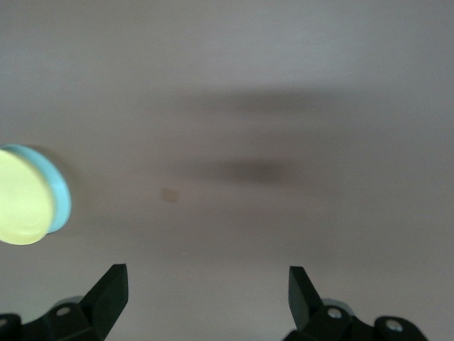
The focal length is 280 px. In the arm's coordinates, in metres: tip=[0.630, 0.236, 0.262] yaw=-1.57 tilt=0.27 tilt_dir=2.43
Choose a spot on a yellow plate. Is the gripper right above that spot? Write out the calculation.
Yellow plate: pixel (25, 195)
Going straight down, the gripper lands at: (252, 154)
Error right in the picture: about -0.380 m
Error up in the picture: about -0.073 m
Picture right, in the arm's axes = (cos(yaw), sin(yaw)) = (cos(-1.57), sin(-1.57)) = (0.001, -1.000)
Picture up, in the arm's axes = (-sin(yaw), cos(yaw)) = (1.000, 0.001)
Move = error right * picture right + error up * picture up = -0.380 * (0.001, -1.000) + (-0.073) * (1.000, 0.001) = (-0.073, 0.380) m
Goal = tip + move = (0.630, 0.236) + (-0.073, 0.380) = (0.557, 0.616) m
Length of the move = sqrt((-0.073)^2 + 0.380^2) = 0.387 m
Lined up (within 0.02 m)? 0.387 >= 0.02, so no
